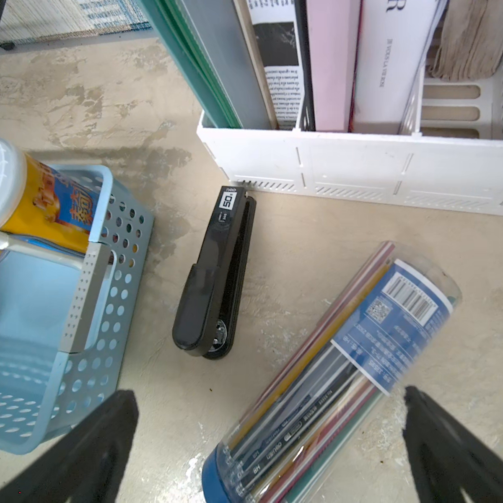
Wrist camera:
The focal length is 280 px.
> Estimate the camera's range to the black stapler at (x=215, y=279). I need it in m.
Around 0.232m.
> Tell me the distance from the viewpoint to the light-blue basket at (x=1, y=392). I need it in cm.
The light-blue basket at (x=1, y=392) sits about 28.6cm away.
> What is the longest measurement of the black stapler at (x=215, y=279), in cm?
Looks like 14.4cm.
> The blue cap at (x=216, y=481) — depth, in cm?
18.4cm from the camera.
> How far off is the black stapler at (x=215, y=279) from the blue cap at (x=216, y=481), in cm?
My estimate is 12.8cm.
